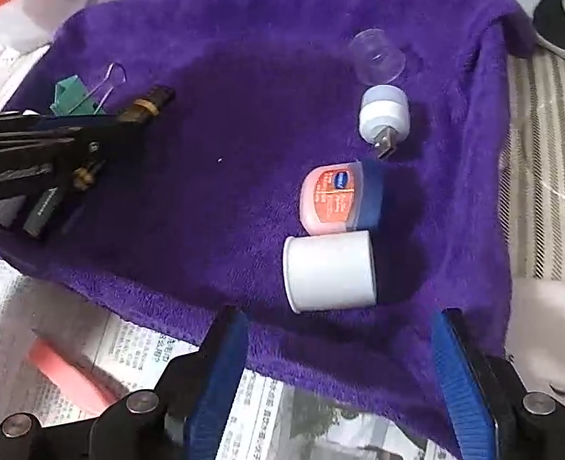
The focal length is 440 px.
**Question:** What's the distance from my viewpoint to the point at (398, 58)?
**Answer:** About 0.216 m

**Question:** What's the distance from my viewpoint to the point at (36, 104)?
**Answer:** About 0.299 m

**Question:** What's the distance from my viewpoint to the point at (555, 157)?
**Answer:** About 0.183 m

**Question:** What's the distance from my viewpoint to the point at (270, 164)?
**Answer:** About 0.220 m

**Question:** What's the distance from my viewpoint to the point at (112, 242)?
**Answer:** About 0.228 m

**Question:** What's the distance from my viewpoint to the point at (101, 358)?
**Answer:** About 0.201 m

